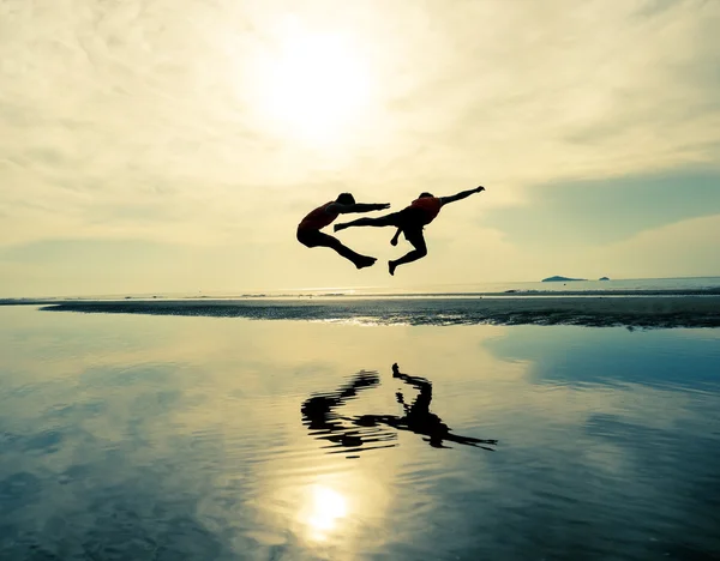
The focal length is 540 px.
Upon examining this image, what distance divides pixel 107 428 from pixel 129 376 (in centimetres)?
752

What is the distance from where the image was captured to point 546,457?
28.4ft

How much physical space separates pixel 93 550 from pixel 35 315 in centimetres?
7960

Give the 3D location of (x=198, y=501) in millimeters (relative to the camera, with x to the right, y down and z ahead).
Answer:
(-2195, 3011, 7289)

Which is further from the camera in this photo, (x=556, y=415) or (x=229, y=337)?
(x=229, y=337)

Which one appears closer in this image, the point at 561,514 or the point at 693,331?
the point at 561,514

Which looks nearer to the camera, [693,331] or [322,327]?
[693,331]

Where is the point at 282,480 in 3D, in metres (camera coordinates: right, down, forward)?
(-1.16, 3.00, 8.05)

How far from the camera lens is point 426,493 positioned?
7266 mm

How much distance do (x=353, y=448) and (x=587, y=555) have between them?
477 centimetres

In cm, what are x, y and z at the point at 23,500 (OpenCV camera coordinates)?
(-472, 309, 752)

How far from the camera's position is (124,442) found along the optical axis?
10.5 m

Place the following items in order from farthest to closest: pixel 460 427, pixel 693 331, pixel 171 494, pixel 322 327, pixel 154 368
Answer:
pixel 322 327, pixel 693 331, pixel 154 368, pixel 460 427, pixel 171 494

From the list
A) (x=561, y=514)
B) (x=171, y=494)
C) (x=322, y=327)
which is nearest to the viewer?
(x=561, y=514)

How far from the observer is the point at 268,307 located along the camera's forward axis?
76.1m

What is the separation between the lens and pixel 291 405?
13.5 meters

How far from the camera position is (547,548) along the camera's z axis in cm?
565

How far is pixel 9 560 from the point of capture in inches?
228

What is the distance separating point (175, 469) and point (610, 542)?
642cm

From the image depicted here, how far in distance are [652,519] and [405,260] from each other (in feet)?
28.6

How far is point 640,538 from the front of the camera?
18.9 ft

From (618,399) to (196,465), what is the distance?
9755mm

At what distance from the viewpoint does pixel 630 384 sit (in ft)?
48.4
